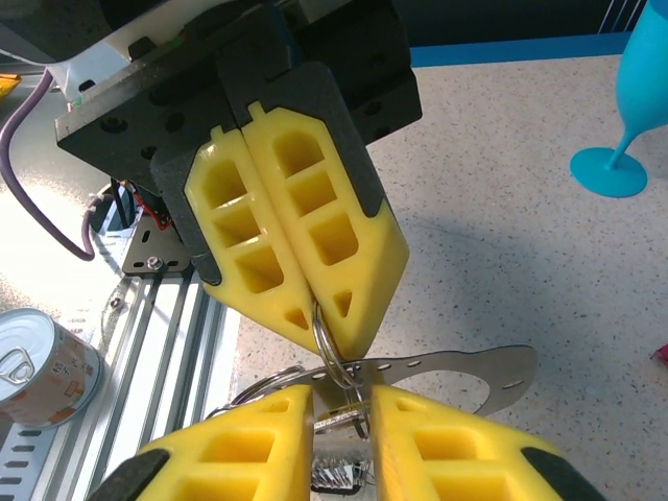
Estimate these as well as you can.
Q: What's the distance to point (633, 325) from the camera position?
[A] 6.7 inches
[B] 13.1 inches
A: [B]
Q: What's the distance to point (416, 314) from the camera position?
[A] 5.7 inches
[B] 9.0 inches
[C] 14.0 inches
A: [C]
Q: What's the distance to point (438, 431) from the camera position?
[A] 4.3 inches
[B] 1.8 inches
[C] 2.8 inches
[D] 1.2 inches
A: [C]
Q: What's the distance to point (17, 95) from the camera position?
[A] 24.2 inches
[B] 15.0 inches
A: [A]
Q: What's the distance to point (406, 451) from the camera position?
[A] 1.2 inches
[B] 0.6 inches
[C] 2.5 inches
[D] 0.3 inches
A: [C]
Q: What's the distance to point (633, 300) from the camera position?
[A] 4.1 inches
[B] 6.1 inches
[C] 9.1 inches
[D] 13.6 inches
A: [D]
